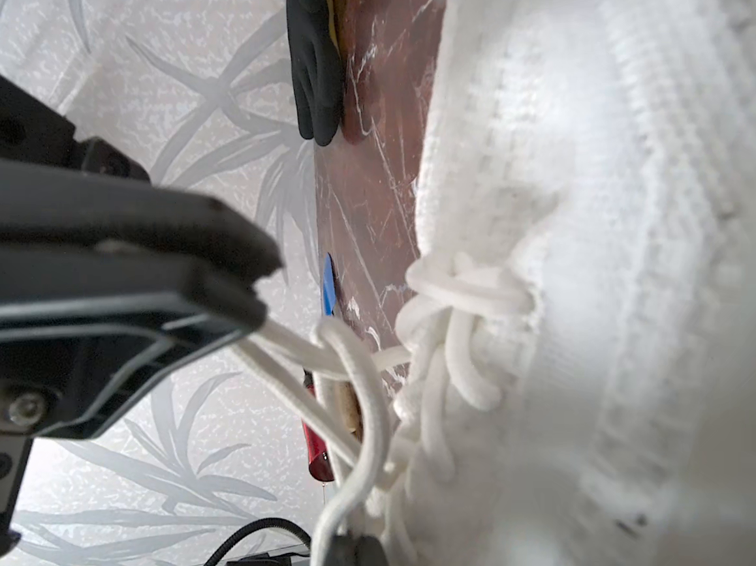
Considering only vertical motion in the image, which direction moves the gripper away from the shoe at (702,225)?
down
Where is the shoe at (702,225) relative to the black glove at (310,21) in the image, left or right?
right
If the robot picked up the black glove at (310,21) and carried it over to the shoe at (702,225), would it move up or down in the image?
down
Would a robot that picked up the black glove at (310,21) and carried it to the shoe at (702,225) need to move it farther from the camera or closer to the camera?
closer
